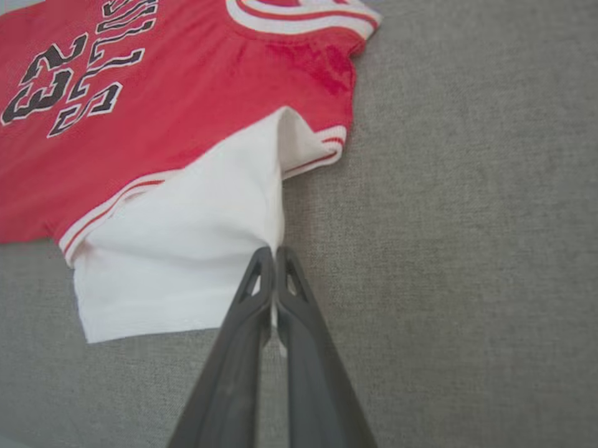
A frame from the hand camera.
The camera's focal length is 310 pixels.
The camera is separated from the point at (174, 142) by 15cm.
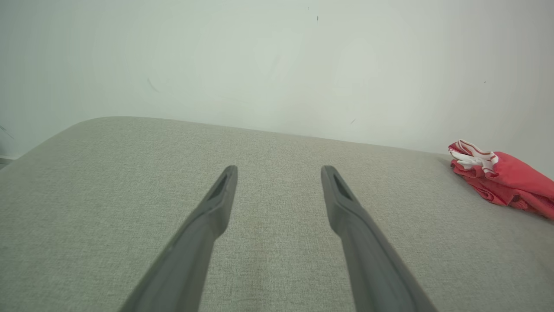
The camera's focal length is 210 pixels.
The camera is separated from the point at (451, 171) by 42cm.
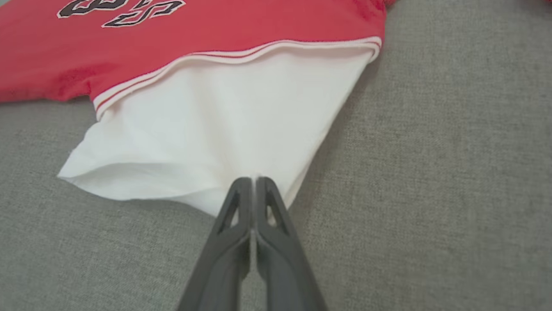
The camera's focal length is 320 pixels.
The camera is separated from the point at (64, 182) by 17cm.
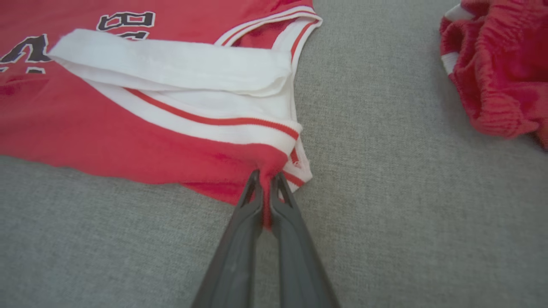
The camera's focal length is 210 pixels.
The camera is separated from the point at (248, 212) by 8cm.
